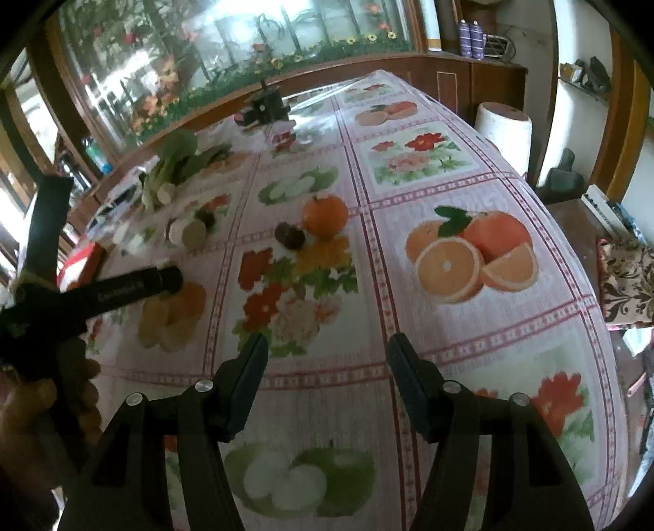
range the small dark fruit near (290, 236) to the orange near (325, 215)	0.030 m
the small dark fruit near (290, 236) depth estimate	0.180 m
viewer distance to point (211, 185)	0.297 m
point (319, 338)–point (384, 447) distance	0.072 m
